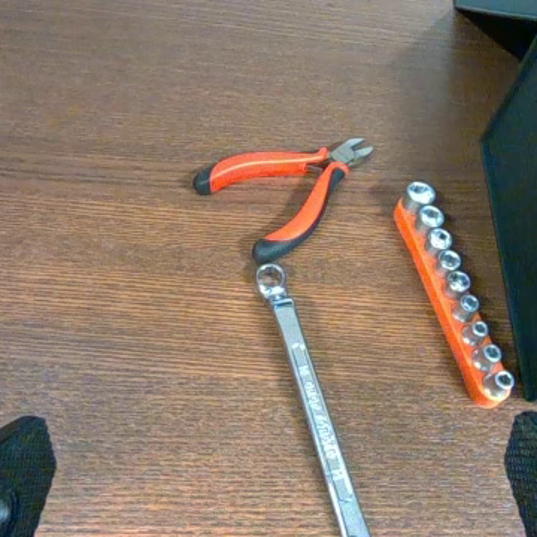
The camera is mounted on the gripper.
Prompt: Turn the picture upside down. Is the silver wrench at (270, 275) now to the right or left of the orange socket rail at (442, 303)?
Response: right

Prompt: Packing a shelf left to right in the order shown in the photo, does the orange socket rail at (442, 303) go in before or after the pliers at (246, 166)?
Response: after

